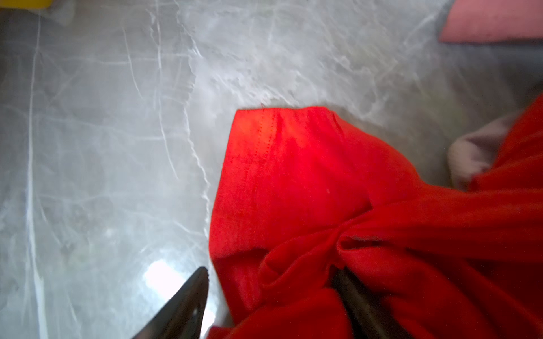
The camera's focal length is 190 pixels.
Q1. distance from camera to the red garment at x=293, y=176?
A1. 0.106 m

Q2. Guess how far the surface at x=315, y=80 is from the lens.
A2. 0.120 m

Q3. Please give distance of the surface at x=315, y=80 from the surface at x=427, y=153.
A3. 0.076 m

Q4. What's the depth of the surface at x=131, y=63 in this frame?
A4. 0.131 m

